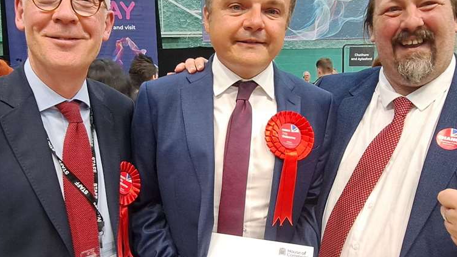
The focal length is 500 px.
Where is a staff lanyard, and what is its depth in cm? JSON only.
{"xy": [78, 181], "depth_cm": 94.9}
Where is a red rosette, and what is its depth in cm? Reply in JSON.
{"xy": [290, 151], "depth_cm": 102.9}
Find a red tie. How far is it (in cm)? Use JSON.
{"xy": [81, 214], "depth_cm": 94.6}
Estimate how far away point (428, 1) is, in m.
0.999
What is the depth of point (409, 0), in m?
1.004
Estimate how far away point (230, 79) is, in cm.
107.1
